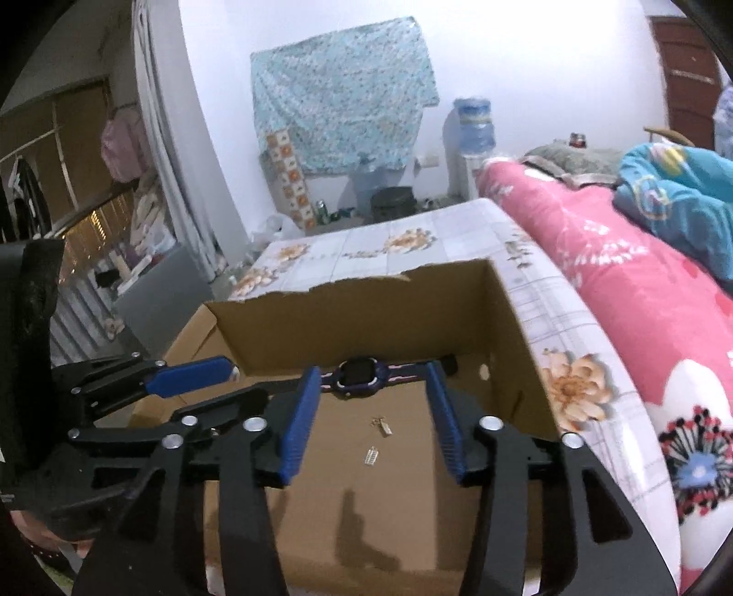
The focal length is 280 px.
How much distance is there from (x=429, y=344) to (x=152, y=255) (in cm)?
161.2

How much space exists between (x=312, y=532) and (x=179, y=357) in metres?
0.198

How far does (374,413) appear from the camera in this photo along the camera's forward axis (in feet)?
0.824

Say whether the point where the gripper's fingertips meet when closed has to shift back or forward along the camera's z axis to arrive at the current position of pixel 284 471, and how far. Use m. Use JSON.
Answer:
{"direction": "back", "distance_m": 0.067}

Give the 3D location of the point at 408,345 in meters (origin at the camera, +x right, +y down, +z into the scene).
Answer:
(0.033, 0.045, 0.280)

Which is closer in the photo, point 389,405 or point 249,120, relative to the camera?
point 389,405

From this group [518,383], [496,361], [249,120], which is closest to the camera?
[518,383]

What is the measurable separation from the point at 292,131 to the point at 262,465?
215.4 cm

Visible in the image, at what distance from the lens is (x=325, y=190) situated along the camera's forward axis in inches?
77.88

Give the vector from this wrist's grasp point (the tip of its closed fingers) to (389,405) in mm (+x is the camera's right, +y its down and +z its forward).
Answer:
(12, 63, 126)

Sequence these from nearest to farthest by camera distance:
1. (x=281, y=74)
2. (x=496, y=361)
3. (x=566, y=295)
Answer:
1. (x=496, y=361)
2. (x=566, y=295)
3. (x=281, y=74)

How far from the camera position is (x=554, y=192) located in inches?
18.42

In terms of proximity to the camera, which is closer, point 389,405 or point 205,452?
point 205,452

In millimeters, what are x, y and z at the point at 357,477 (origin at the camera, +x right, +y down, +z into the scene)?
(-15, 147, 203)

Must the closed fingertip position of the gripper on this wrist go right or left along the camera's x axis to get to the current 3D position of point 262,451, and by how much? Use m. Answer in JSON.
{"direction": "left", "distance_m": 0.034}

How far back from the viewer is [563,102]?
1.279 m

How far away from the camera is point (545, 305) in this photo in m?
0.290

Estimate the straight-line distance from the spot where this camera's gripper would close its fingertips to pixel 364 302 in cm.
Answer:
12.9

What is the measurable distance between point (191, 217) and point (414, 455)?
1.896m

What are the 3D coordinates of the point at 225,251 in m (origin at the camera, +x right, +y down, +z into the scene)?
(-1.043, -0.342, 1.745)

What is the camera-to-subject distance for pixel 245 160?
1618 mm

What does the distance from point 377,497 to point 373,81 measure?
2.065 meters

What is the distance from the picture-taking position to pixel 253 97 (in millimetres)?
1544

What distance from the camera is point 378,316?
0.858ft

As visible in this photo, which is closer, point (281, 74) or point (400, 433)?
point (400, 433)

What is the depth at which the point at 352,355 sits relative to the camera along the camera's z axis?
0.971 ft

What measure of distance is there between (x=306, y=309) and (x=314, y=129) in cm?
191.9
